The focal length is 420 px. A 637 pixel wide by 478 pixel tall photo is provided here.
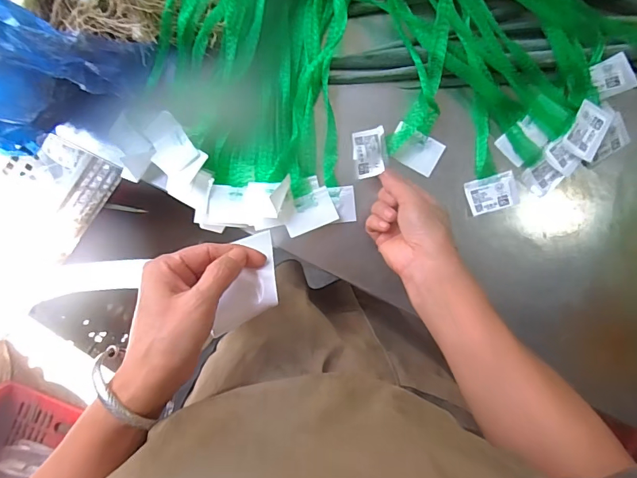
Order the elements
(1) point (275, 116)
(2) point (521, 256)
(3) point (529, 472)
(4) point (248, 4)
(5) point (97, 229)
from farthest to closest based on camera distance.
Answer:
(5) point (97, 229) → (2) point (521, 256) → (1) point (275, 116) → (4) point (248, 4) → (3) point (529, 472)

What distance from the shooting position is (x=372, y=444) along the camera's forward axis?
0.218 m

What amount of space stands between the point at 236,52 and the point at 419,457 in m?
0.387

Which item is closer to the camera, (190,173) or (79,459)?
(79,459)

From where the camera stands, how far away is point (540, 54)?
1.507 feet

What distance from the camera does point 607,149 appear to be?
0.488 m

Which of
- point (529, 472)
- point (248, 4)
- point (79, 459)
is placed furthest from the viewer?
point (248, 4)

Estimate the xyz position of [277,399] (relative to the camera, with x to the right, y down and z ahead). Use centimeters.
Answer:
(-2.7, 10.6, 27.9)

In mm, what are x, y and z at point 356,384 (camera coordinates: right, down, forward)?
(27, 105, 306)

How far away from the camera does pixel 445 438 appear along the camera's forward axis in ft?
0.746

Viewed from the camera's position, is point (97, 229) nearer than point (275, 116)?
No

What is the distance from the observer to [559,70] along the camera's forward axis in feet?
1.509

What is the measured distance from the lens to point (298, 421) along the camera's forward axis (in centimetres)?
24.9

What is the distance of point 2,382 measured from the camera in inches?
50.66

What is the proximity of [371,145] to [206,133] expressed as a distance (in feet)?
0.577

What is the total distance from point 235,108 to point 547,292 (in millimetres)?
422

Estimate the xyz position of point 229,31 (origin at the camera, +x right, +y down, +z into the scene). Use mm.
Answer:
(-87, -202, 408)

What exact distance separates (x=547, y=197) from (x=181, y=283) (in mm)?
419

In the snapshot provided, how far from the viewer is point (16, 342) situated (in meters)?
1.281

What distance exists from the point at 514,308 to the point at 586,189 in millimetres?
163

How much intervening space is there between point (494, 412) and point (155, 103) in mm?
424

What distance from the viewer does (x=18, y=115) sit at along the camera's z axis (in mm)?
394
